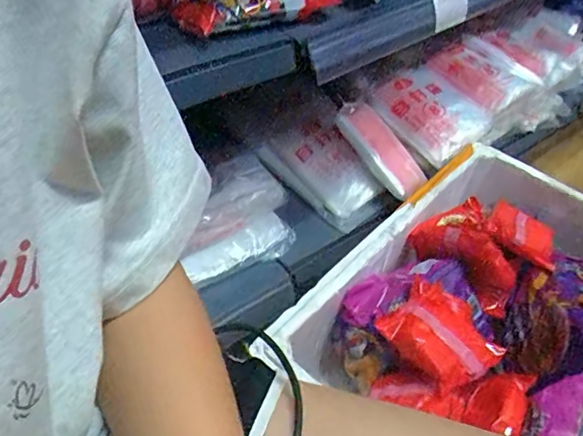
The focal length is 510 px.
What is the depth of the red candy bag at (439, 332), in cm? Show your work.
Endpoints: (412, 283), (499, 361)
True size ≈ 14.5 cm
Size in pixels = sqrt((499 - 412)^2 + (361 - 283)^2) = 117 px
Depth = focal length * true size / size in pixels = 510 * 14.5 / 117 = 63.2 cm
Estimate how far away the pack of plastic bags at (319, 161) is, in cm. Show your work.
Endpoints: (279, 116), (380, 209)
True size ≈ 23.6 cm
Size in pixels = sqrt((380 - 279)^2 + (209 - 116)^2) = 137 px
Depth = focal length * true size / size in pixels = 510 * 23.6 / 137 = 87.9 cm
